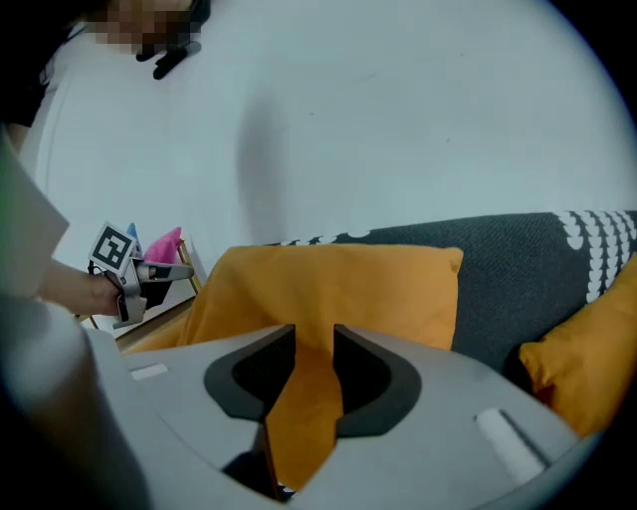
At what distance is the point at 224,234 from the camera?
623 millimetres

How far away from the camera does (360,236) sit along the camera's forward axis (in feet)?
0.88

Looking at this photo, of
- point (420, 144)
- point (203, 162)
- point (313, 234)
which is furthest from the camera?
point (203, 162)

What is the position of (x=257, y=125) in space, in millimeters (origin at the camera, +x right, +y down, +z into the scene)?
(-173, -360, 326)

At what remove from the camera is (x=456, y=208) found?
19.5 centimetres

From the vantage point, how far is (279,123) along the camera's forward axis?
29.6 cm

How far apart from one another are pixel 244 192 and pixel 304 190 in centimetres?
25.0

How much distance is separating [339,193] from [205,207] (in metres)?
0.69

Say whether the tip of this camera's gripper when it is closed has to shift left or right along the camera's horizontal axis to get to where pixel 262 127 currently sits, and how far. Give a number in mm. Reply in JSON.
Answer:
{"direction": "left", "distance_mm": 148}

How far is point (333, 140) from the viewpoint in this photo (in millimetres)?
258

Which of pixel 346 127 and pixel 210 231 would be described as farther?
pixel 210 231

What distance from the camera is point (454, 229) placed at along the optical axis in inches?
7.81

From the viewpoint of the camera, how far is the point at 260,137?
13.36 inches

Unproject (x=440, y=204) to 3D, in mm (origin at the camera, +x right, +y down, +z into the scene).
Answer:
(204, -83, 208)

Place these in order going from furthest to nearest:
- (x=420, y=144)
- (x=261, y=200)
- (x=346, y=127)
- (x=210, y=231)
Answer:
(x=210, y=231) > (x=261, y=200) > (x=346, y=127) > (x=420, y=144)

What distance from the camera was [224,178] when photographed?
19.11 inches

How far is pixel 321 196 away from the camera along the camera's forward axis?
318 mm

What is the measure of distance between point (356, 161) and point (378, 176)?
0.05 meters

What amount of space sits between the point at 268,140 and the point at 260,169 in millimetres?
84

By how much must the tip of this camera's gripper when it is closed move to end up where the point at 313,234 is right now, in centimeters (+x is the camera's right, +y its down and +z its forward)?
(-0.9, -10.0, 25.6)

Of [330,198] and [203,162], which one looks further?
[203,162]

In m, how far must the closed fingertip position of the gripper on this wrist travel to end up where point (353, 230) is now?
0.23

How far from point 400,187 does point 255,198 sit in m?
0.40

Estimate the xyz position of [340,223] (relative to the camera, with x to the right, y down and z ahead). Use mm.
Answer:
(46, -65, 316)

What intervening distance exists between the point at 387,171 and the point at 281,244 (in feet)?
1.06

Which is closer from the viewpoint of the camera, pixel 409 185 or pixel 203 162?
pixel 409 185
